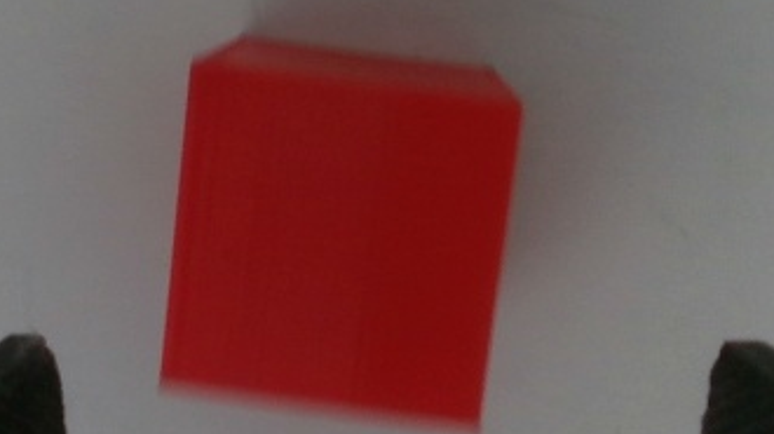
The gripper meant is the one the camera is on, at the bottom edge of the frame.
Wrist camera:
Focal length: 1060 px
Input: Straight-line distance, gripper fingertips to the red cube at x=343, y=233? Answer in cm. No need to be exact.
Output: Estimated at 5 centimeters.
